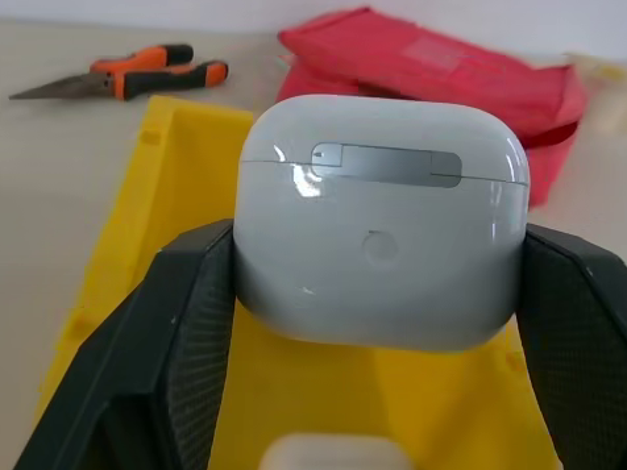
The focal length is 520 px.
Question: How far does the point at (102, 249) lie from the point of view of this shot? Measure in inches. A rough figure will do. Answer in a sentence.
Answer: Relative to the camera, the point at (102, 249) sits at a depth of 6in.

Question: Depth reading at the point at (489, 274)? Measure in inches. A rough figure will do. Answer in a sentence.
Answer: The estimated depth of the point at (489, 274) from the camera is 3in.

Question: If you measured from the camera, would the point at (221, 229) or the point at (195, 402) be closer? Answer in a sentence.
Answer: In this photo, of the point at (221, 229) and the point at (195, 402), the one closer to the camera is the point at (195, 402).

